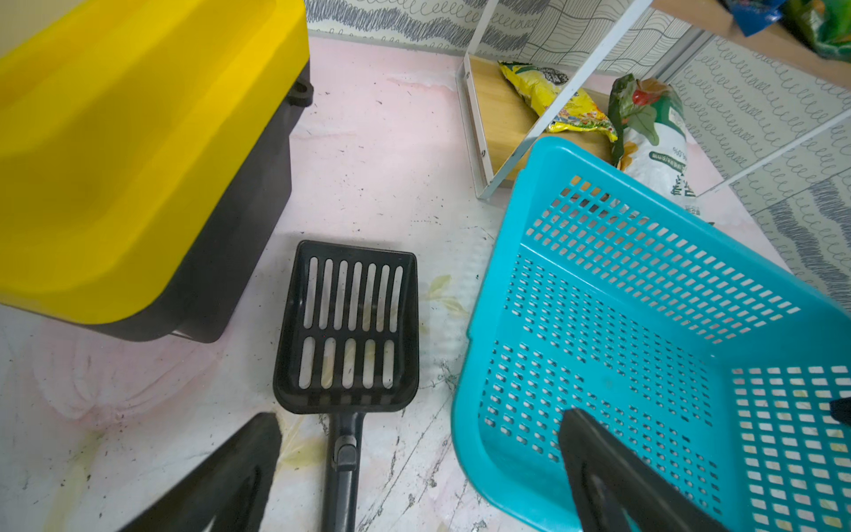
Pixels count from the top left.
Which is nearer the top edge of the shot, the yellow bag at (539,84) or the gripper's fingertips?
The yellow bag at (539,84).

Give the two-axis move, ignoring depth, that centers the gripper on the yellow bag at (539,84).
Right by 0.144 m and up by 0.103 m.

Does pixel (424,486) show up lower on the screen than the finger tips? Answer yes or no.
Yes.

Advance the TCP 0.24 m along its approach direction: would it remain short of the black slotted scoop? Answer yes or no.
No.

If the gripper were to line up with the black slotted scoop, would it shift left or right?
Left.

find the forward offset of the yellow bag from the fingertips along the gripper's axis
0.350 m.

